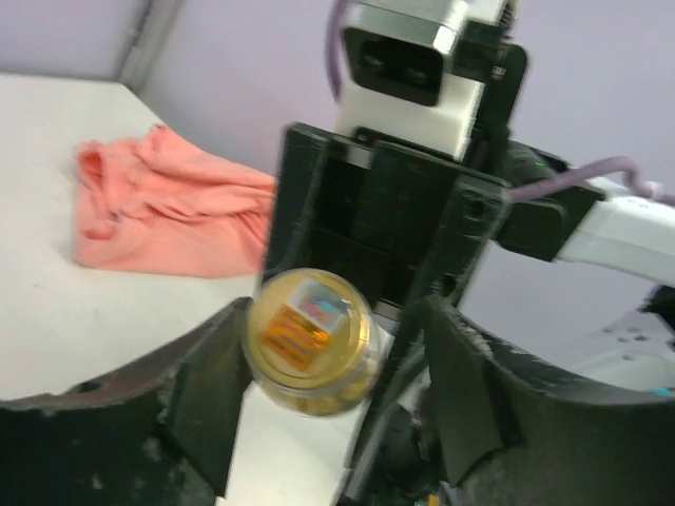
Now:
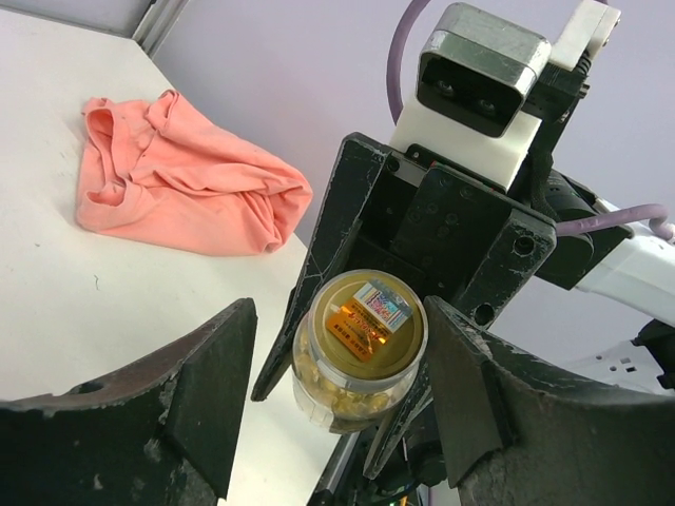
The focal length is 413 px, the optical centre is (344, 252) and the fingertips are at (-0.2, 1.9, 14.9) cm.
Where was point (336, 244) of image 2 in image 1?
[289, 235]
